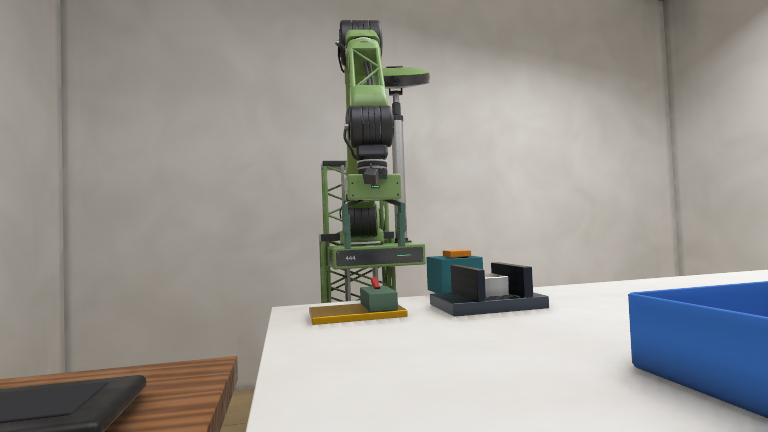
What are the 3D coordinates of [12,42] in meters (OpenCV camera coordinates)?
(-1.651, -0.771, 1.864)

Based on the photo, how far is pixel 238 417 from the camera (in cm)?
204.8

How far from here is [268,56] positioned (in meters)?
2.517

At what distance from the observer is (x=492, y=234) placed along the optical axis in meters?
2.798

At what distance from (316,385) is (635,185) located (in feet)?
10.817

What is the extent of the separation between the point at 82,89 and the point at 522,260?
2.821 m

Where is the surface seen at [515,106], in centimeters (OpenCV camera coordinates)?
(90.2, -75.1, 287.6)

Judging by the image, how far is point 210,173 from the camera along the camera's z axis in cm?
241.7

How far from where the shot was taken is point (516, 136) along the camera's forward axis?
2.868 m

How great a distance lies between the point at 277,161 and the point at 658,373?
2341mm

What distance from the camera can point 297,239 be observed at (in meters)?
2.512

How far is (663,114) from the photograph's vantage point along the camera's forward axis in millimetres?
3152

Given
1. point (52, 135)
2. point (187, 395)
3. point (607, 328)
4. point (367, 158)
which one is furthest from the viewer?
point (52, 135)

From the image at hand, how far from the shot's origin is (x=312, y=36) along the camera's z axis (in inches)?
101.64

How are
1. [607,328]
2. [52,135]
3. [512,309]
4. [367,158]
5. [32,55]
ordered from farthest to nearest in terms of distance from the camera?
1. [52,135]
2. [32,55]
3. [367,158]
4. [512,309]
5. [607,328]

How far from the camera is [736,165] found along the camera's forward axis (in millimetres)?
2707

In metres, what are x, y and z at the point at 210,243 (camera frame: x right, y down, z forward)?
(-0.994, 0.157, 2.402)

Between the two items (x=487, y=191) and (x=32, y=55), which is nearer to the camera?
(x=32, y=55)

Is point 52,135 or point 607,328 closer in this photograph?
point 607,328

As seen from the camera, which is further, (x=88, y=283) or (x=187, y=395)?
(x=88, y=283)

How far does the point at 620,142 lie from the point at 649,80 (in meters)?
0.551

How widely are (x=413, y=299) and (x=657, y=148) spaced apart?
3067mm

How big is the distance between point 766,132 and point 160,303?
12.115 feet
